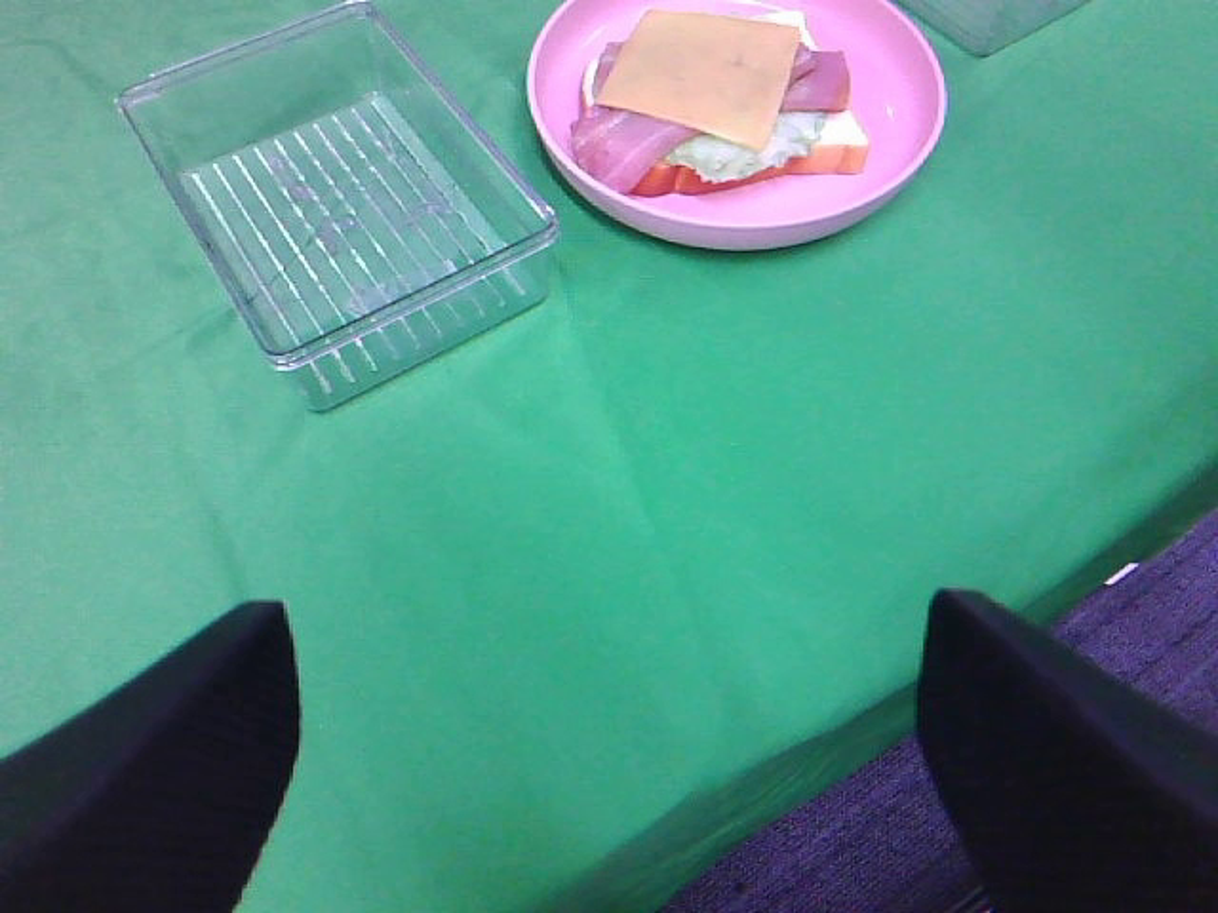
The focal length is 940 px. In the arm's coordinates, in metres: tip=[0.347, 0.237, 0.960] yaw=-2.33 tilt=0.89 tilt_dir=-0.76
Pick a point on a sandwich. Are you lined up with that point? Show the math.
Sandwich: at (708, 103)
Spot straight below the gripper: (590, 850)
Offset right in the picture ≈ 0.055 m
Offset up in the picture ≈ 0.330 m
Picture right, in the arm's axes = (cos(yaw), sin(yaw)) = (cos(-2.33), sin(-2.33)) = (-0.688, -0.725)
Picture up, in the arm's axes = (-sin(yaw), cos(yaw)) = (0.725, -0.688)
Move = offset right * picture right + offset up * picture up = 0.055 * (-0.688, -0.725) + 0.330 * (0.725, -0.688) = (0.201, -0.267) m
Goal = tip + move = (0.347, 0.237) + (0.201, -0.267) = (0.548, -0.030) m
Length of the move = sqrt(0.201^2 + (-0.267)^2) = 0.334 m
Lined up (within 0.02 m)? 0.334 >= 0.02, so no
